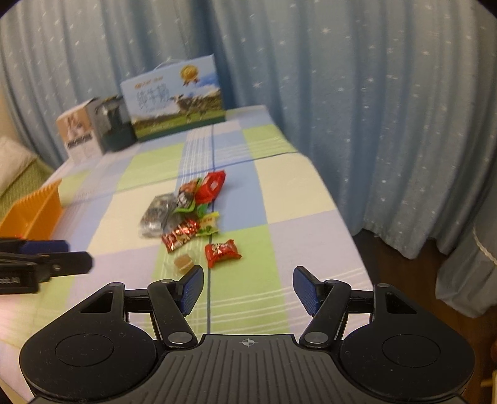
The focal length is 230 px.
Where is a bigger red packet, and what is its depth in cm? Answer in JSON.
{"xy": [213, 186], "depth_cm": 35.7}
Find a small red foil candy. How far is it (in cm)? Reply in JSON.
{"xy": [222, 252], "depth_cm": 26.4}
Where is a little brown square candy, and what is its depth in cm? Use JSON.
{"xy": [184, 263], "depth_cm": 26.0}
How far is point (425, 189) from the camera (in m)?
0.787
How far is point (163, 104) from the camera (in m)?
0.576
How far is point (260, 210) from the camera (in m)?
0.329
